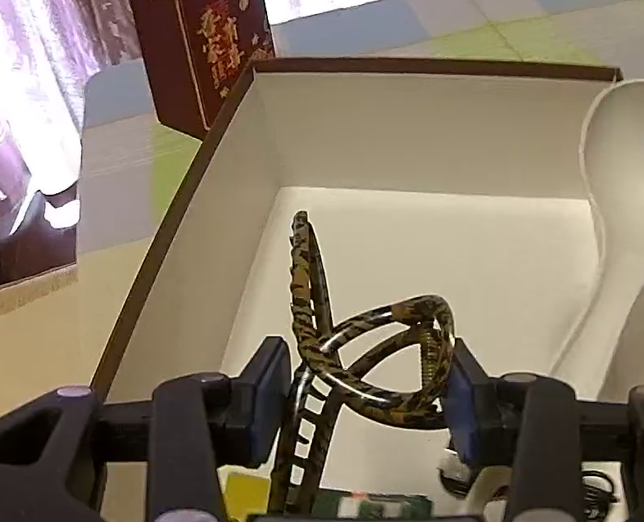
1. What is the depth value of the surface at (200, 270) in inches?
13.5 inches
2. Depth estimate for the surface at (370, 176), please. Report lengths in inches.
17.8 inches
3. Is the surface at (174, 236) further away from the camera than the surface at (552, 222)? (Y/N)
N
4. If I'm looking through this camera, how far away is the surface at (203, 77) in inches?
18.8 inches
5. Give the depth of the surface at (104, 27) relative to the camera. Report lengths in inches.
52.4 inches
6. What's the distance to the surface at (292, 76) from the camera position in inches?
15.6 inches
